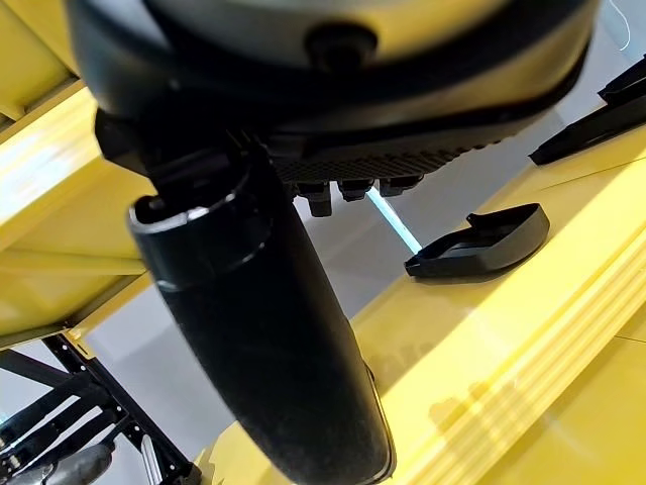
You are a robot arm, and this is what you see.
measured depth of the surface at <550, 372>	274 millimeters
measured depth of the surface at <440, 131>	63 millimeters
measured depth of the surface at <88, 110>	241 millimeters
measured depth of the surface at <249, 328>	63 millimeters
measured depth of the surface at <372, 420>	88 millimeters
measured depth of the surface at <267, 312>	63 millimeters
